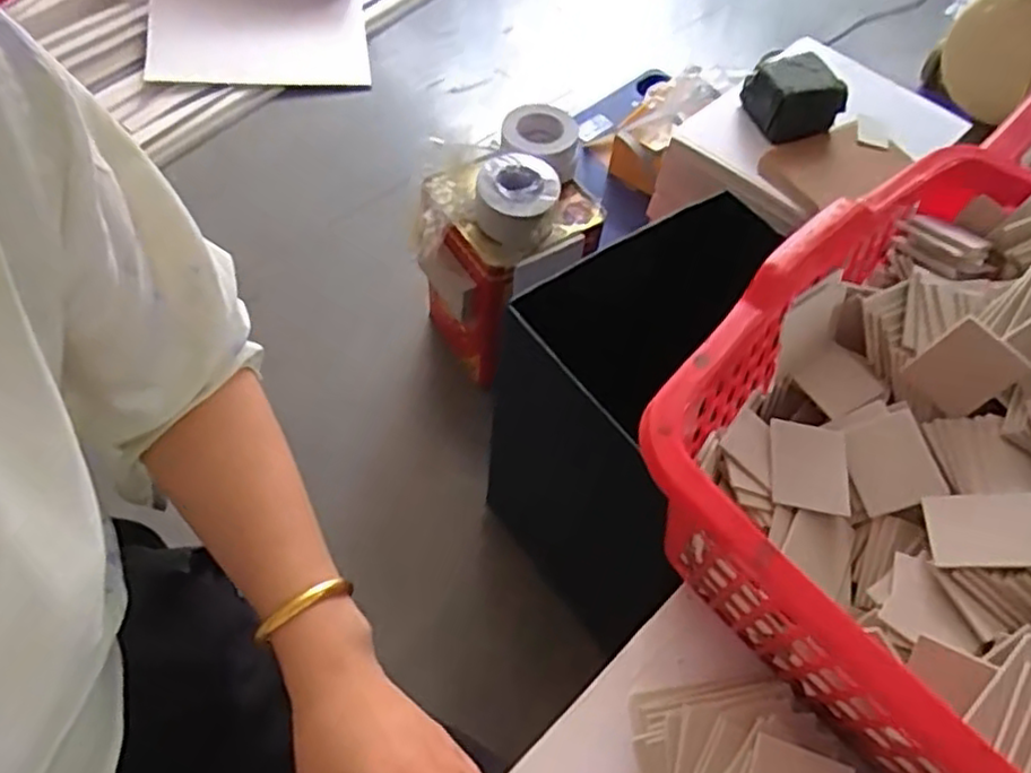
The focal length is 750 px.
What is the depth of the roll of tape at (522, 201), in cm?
120.7
